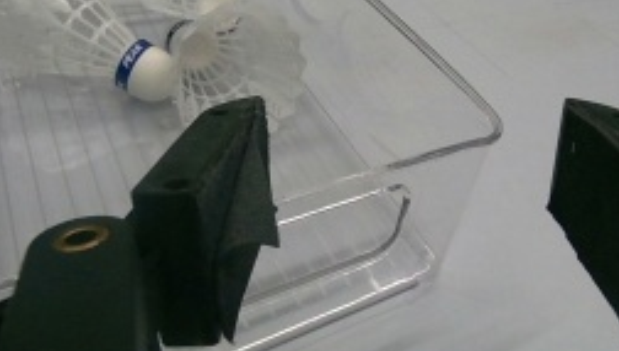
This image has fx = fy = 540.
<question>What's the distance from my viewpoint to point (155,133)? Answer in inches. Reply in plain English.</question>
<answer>Point (155,133) is at a depth of 10.2 inches.</answer>
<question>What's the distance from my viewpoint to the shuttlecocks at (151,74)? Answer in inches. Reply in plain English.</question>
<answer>The shuttlecocks at (151,74) is at a depth of 10.0 inches.</answer>
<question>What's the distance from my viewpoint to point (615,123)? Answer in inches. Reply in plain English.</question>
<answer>Point (615,123) is at a depth of 3.6 inches.</answer>
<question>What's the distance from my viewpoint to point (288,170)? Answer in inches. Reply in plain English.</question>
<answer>Point (288,170) is at a depth of 9.9 inches.</answer>
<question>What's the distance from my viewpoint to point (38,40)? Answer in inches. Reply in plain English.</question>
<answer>Point (38,40) is at a depth of 9.7 inches.</answer>
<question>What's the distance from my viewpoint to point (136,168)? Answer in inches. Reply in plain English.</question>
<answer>Point (136,168) is at a depth of 9.6 inches.</answer>
